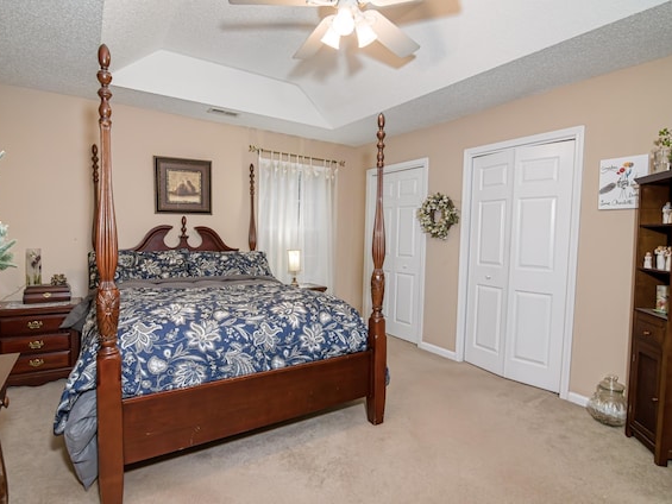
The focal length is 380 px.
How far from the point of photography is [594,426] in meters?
2.77

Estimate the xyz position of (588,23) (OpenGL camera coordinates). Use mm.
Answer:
(1513, 1377, -2350)

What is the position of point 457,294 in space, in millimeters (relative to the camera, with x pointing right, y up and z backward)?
(1280, -447, -4095)

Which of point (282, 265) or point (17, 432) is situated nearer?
point (17, 432)

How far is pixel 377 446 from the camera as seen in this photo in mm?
2405

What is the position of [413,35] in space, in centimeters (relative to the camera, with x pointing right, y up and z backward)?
(60, 169, -300)

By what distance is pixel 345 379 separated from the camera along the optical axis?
2.54 m

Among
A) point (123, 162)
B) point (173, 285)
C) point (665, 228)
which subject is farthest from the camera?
point (123, 162)

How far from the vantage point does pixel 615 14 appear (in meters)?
2.24

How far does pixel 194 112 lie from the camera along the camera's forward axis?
4.03m

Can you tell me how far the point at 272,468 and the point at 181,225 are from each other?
9.48 feet

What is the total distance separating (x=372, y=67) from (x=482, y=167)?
57.4 inches

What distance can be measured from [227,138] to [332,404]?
330 centimetres

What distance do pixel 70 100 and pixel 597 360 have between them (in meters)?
5.15

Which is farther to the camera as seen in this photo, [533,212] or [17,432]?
[533,212]

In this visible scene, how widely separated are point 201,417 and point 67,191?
287 centimetres

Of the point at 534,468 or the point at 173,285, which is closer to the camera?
the point at 534,468

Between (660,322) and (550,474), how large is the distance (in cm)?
112

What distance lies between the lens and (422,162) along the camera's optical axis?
448 cm

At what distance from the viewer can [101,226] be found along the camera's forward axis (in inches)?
66.7

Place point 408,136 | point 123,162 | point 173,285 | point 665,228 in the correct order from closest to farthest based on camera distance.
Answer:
1. point 665,228
2. point 173,285
3. point 123,162
4. point 408,136

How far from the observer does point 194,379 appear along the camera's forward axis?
199 centimetres

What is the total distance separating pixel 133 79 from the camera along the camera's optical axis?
3.36m
